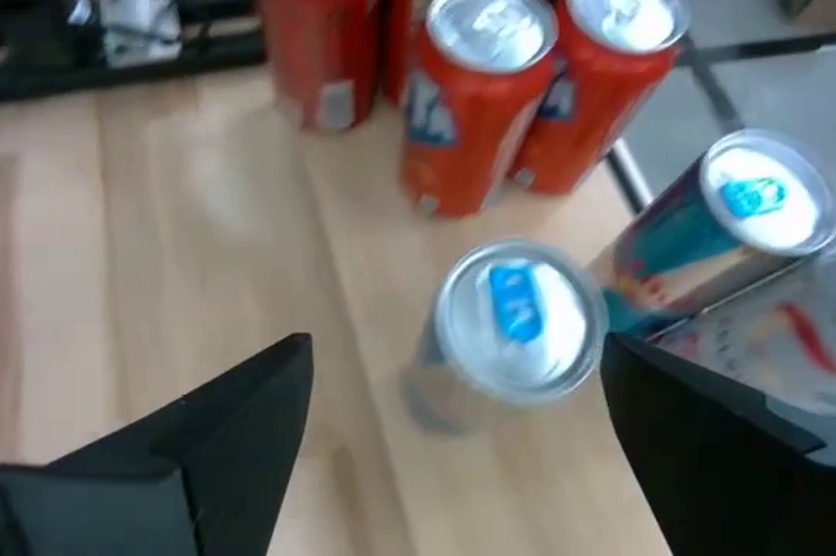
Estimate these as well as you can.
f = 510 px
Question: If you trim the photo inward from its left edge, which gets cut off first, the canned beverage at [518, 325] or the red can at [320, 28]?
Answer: The red can

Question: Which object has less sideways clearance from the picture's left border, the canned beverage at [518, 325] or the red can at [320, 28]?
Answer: The red can

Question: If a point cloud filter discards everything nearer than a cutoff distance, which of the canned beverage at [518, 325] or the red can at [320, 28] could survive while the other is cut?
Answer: The red can

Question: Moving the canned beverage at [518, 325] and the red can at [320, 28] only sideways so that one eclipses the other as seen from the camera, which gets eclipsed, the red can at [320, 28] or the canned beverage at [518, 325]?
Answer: The red can

